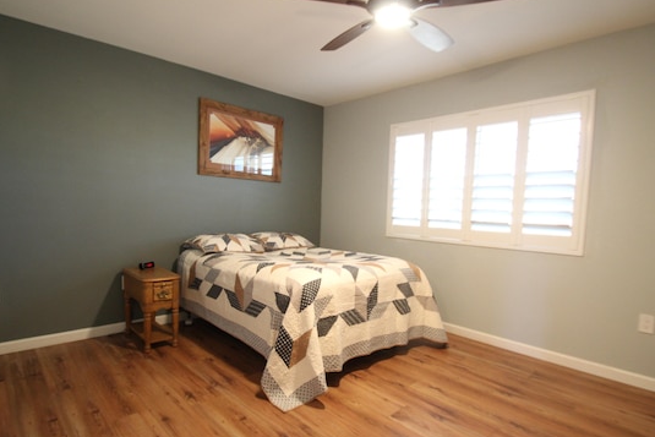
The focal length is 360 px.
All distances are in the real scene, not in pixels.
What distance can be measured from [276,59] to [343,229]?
201 cm

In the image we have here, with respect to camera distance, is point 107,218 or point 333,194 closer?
point 107,218

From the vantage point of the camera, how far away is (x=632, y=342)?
2.38m

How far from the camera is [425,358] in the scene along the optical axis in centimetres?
272

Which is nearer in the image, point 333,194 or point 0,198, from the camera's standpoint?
point 0,198

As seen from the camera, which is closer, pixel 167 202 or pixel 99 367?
pixel 99 367

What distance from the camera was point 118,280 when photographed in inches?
120

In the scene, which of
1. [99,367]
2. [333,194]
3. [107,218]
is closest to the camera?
[99,367]

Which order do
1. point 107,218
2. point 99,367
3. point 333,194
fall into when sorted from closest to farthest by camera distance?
point 99,367 → point 107,218 → point 333,194

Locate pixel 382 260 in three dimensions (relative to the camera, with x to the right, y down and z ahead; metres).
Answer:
(0.45, 0.35, 2.92)

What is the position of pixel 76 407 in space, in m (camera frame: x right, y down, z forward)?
(-1.37, 1.03, 1.93)

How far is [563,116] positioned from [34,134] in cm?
387

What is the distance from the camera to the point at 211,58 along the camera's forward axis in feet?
10.5

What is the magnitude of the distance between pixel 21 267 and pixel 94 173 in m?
0.86

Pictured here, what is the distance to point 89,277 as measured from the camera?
2928mm

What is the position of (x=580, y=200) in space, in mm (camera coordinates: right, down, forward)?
(1821, -128, 2567)

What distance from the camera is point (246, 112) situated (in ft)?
12.6

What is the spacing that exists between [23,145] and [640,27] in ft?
14.1

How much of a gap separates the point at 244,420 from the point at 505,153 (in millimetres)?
2701

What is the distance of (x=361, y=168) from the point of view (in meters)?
4.12

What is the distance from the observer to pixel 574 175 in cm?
260

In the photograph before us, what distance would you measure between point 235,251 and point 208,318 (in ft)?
2.17

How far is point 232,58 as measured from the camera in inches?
125
